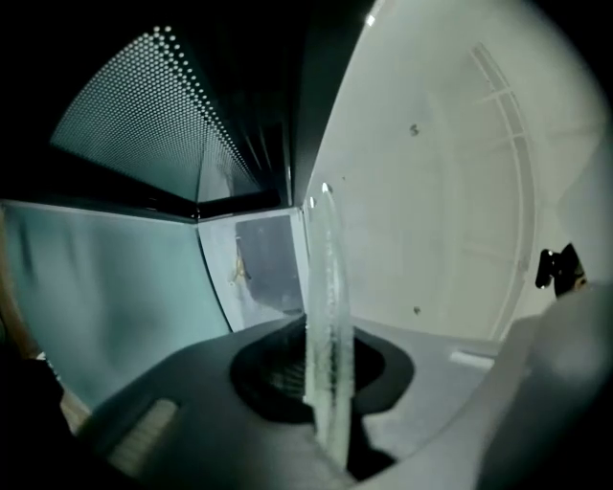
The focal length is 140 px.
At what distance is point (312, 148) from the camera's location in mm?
95

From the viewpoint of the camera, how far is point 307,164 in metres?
0.119

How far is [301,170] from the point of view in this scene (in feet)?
0.428
